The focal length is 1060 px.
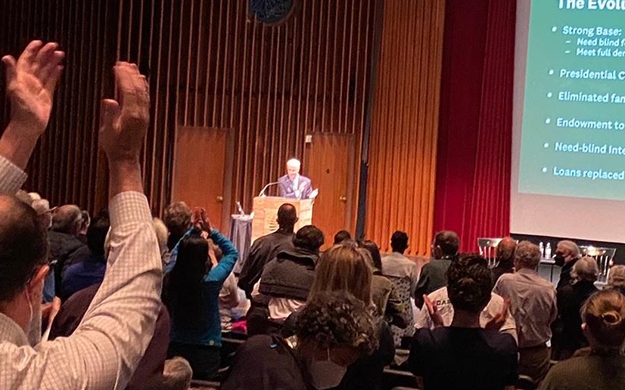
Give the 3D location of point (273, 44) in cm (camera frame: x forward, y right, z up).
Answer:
(1283, -47, 182)

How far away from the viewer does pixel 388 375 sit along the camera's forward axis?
218 inches

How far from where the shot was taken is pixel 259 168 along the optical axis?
1267cm

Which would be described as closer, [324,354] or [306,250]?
[324,354]

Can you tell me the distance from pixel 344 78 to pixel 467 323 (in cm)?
980

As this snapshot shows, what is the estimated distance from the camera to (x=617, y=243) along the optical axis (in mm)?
11911

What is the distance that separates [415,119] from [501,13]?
1.68m

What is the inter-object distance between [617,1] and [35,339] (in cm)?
1084

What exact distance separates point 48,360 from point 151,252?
0.78 ft

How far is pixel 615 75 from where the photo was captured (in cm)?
1168

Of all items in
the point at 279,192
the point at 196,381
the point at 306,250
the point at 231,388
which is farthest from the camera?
the point at 279,192

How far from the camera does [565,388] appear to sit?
3.04m

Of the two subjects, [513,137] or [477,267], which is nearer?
[477,267]

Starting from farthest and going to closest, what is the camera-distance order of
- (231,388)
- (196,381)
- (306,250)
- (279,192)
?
(279,192) → (306,250) → (196,381) → (231,388)

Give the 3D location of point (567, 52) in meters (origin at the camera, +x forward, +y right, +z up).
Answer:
(11.96, 2.92, 1.64)

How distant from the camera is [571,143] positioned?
12.0m

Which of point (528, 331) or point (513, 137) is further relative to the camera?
point (513, 137)

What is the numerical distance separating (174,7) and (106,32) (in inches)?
32.7

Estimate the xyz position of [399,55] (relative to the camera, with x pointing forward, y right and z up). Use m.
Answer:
(13.08, 1.08, 1.73)

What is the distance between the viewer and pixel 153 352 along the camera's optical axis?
3193mm

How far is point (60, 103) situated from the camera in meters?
12.3

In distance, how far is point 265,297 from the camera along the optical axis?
560 centimetres

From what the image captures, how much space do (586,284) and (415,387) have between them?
4.56 ft
